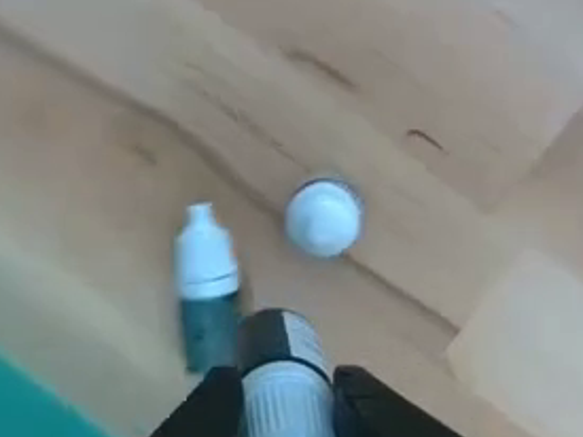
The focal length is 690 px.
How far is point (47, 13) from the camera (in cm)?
19.5
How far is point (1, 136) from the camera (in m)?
0.205
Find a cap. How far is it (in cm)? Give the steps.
Location: (325, 208)
Endpoints: (324, 181), (324, 257)
Span in the image = 257 - 181 = 76 px
Physical span: about 1.8 cm
Depth = focal length * physical span / span in the image = 690 * 1.8 / 76 = 16.3 cm
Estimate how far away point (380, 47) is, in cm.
18.6
